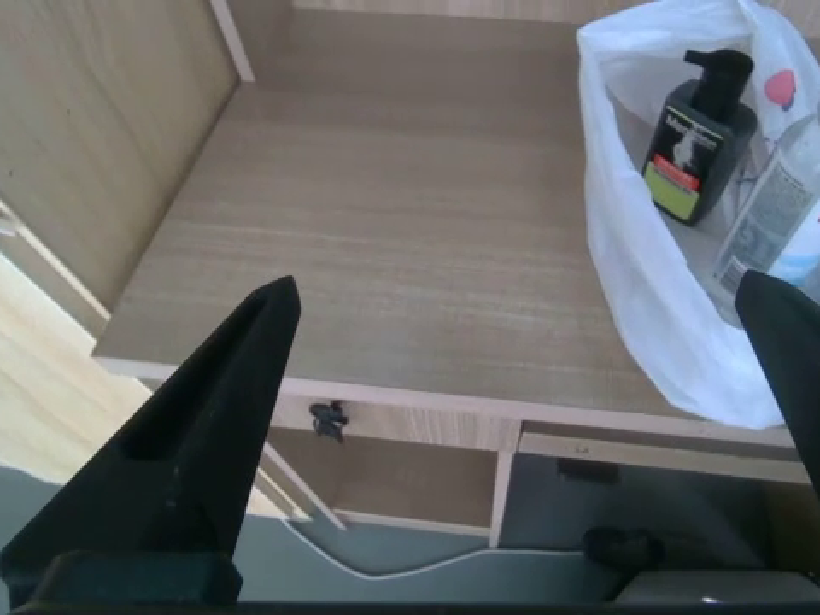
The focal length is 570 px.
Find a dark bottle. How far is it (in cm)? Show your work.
Position in the image: (708, 125)
Opposite edges: (669, 213), (737, 52)
Span in the image = sqrt((737 - 669)**2 + (213 - 52)**2) = 175 px
Actual span ~ 13.2 cm
Distance = focal length * actual span / span in the image = 570 * 13.2 / 175 = 43.0 cm
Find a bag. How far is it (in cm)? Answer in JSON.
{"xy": [655, 255], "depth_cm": 34.0}
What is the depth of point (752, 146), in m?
0.486
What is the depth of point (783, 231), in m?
0.331
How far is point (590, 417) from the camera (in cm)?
39.9
